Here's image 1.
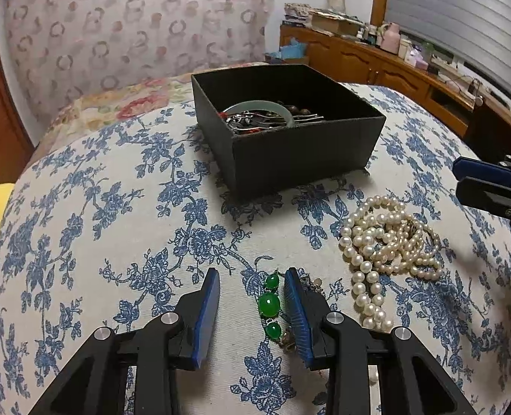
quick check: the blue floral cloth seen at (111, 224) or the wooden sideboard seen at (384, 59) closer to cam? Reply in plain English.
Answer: That would be the blue floral cloth.
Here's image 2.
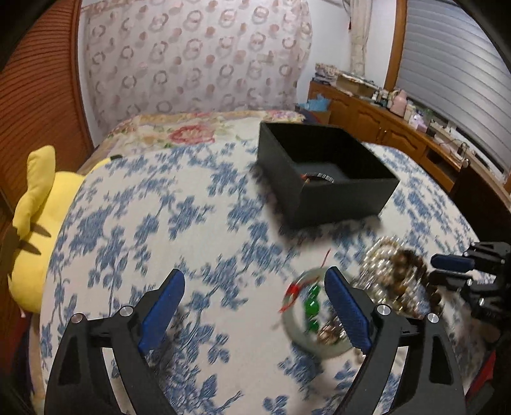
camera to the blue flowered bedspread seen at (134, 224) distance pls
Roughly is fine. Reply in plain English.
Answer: Looks like 17 centimetres.
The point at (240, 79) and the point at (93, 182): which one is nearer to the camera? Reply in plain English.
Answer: Closer: the point at (93, 182)
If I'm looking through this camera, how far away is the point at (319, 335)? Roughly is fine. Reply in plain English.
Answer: 12 centimetres from the camera.
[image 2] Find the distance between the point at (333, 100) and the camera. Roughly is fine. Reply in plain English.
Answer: 158 centimetres or so.
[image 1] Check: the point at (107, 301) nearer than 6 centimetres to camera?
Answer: No
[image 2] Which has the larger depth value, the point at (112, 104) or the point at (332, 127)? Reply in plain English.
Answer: Farther: the point at (112, 104)
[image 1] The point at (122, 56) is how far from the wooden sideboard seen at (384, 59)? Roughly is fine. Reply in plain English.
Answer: Around 189 centimetres, point to point.
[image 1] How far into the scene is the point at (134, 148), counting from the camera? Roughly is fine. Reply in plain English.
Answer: Close to 21 centimetres.
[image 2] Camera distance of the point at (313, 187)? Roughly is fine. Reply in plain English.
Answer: Approximately 15 centimetres.
